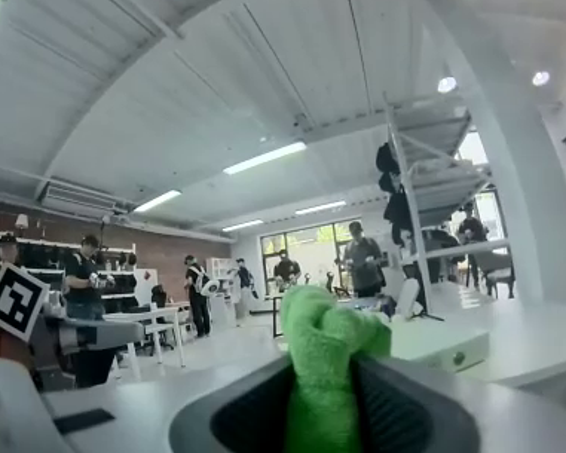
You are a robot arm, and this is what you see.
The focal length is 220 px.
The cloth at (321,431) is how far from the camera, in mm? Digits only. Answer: 70
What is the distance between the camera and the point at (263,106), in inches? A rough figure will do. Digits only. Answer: 97
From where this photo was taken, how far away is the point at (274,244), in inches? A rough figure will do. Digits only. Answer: 194
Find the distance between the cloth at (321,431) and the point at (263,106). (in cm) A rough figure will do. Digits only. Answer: 281
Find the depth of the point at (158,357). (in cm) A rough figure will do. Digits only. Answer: 280
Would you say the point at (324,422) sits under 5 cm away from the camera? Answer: No.
